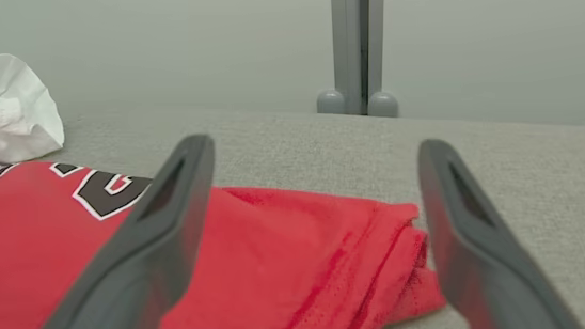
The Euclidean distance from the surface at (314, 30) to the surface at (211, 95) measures 7.2 in.
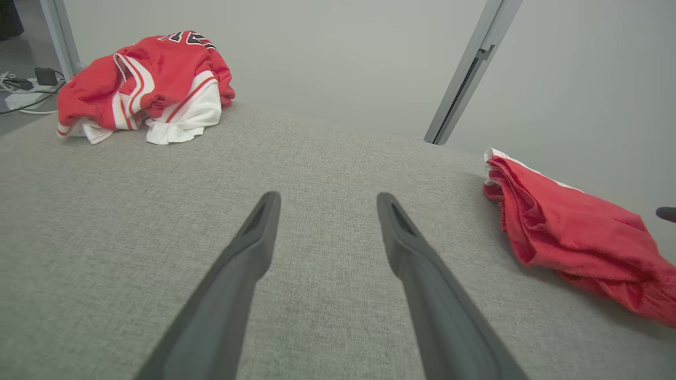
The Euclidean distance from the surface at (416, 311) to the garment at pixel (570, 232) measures 8.2 in.
